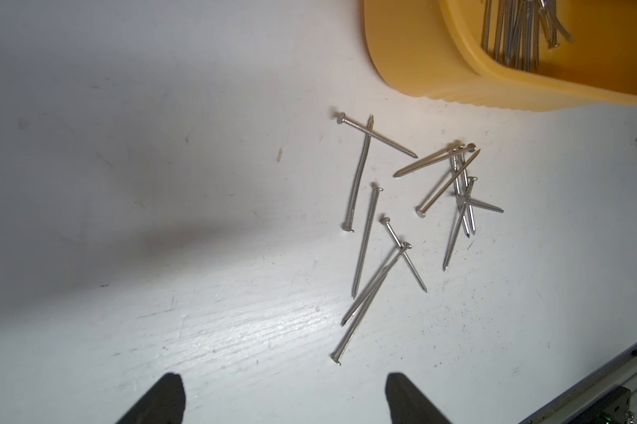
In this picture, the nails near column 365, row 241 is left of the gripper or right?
right
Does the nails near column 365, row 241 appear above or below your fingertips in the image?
above
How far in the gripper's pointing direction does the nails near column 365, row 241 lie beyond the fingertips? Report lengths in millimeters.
103
